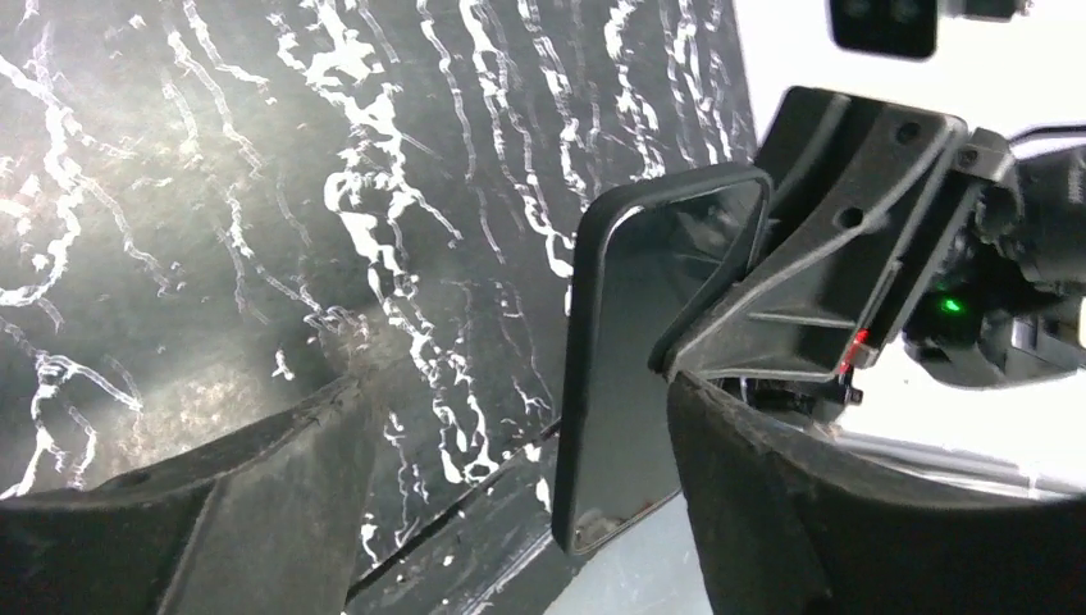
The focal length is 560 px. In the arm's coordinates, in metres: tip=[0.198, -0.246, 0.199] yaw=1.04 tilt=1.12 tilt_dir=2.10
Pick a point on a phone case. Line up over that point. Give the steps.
Phone case: pixel (579, 320)
Spot straight below the gripper: (268, 353)
Error right in the image ≈ 0.019 m
Error up in the image ≈ 0.016 m
Image right, in the arm's axes = (cos(yaw), sin(yaw)) = (cos(1.04), sin(1.04)) = (0.506, 0.862)
Image up, in the arm's axes = (-sin(yaw), cos(yaw)) = (-0.862, 0.506)
Move = error right × image right + error up × image up = 0.019 × (0.506, 0.862) + 0.016 × (-0.862, 0.506) = (-0.004, 0.024) m
Goal = tip + move = (0.198, -0.246) + (-0.004, 0.024) = (0.194, -0.222) m
Length of the move = √((-0.004)² + 0.024²) = 0.024 m
Lined up to begin with (within 0.02 m)? 0.024 ≥ 0.02, so no
